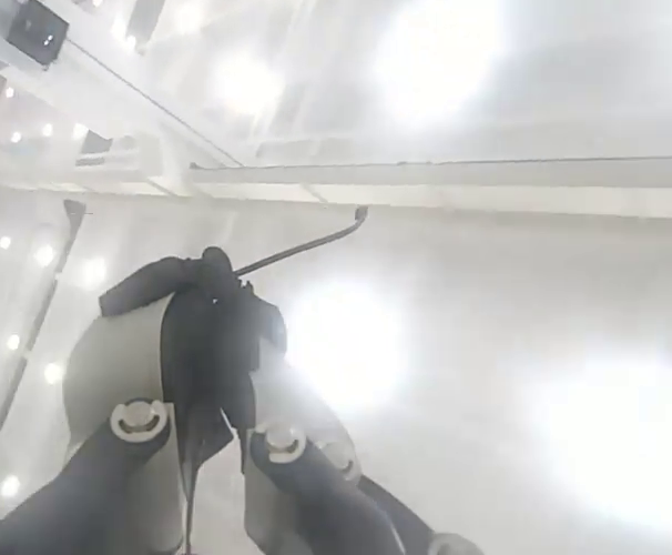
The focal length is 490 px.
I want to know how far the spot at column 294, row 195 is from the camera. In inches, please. Estimated at 216.4 inches.
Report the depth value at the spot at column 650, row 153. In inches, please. I'd say 153.5 inches.
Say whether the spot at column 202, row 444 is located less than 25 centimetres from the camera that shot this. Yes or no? Yes
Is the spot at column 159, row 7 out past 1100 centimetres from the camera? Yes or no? No
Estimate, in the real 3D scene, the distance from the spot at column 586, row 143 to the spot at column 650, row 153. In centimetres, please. About 37.6 centimetres.
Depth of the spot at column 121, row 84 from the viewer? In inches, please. 199.1 inches, roughly.
